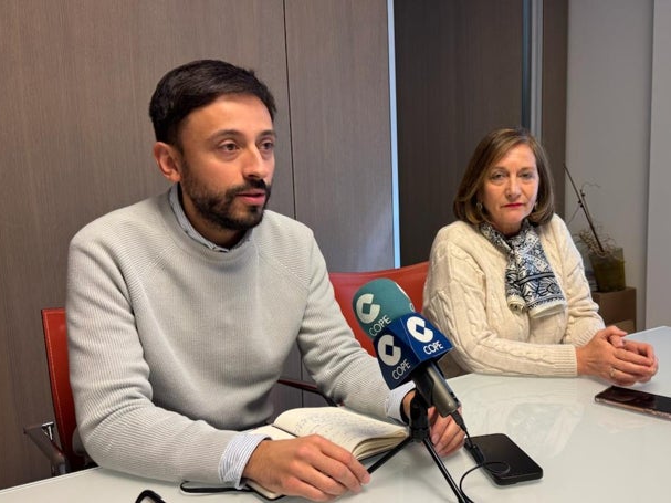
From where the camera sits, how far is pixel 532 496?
3.01 ft

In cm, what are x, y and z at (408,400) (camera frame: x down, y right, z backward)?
(27, 13, -113)

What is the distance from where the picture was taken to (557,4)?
12.0ft

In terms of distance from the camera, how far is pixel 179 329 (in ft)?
4.22

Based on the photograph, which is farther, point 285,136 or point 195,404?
point 285,136

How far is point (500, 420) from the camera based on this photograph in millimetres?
1202

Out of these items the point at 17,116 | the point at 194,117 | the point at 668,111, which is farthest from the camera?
the point at 668,111

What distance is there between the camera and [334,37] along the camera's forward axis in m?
2.65

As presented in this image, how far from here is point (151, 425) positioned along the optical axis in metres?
1.04

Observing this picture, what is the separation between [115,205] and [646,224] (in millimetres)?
2795

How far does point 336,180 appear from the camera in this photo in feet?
8.90

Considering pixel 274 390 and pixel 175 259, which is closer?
pixel 175 259

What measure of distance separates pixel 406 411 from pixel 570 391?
44 centimetres

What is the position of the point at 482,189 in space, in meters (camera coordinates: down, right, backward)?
(-0.18, 0.43, -1.81)

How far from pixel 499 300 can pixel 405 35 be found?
3.10 metres

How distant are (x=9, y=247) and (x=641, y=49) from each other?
323cm

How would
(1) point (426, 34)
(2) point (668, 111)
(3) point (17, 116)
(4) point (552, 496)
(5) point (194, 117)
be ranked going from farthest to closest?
(1) point (426, 34)
(2) point (668, 111)
(3) point (17, 116)
(5) point (194, 117)
(4) point (552, 496)

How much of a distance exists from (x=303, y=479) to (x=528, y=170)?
3.97 ft

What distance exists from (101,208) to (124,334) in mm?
1108

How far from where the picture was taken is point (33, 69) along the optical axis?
1.97 metres

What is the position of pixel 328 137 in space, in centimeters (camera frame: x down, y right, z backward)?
(-49, -3, -268)

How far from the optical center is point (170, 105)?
50.1 inches

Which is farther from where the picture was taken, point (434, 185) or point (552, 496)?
point (434, 185)
